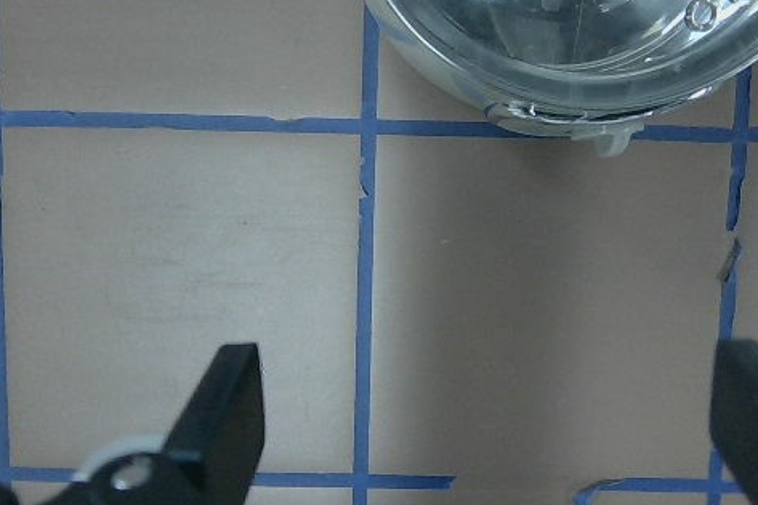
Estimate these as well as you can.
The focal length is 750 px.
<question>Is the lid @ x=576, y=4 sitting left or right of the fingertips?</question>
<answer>Right.</answer>
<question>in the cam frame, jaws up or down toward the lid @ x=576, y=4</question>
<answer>Up.</answer>
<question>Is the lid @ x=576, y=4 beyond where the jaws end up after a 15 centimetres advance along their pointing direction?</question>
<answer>Yes.</answer>
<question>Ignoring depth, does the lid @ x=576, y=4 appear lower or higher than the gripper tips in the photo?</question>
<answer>Higher.</answer>
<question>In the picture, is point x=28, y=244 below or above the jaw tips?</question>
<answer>Above.</answer>
